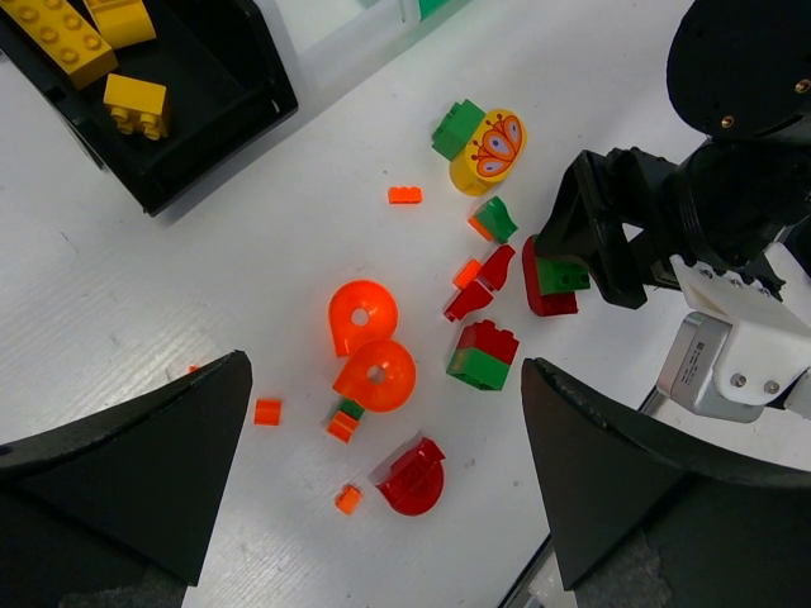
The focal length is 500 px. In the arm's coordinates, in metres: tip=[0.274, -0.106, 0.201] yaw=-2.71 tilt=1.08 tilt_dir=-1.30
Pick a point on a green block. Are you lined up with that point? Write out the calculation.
Green block: at (460, 123)
Spot straight below the gripper: (315, 381)
Error right in the picture ≈ 0.093 m
Error up in the picture ≈ 0.188 m
Picture right, in the arm's axes = (cos(yaw), sin(yaw)) = (cos(-2.71), sin(-2.71)) = (-0.908, -0.418)
Picture up, in the arm's axes = (-sin(yaw), cos(yaw)) = (0.418, -0.908)
Move = error right × picture right + error up × picture up = 0.093 × (-0.908, -0.418) + 0.188 × (0.418, -0.908) = (-0.006, -0.210) m
Goal = tip + move = (0.274, -0.106) + (-0.006, -0.210) = (0.268, -0.316) m
Length of the move = √((-0.006)² + (-0.210)²) = 0.210 m
Lined up (within 0.02 m)? 0.210 ≥ 0.02, so no
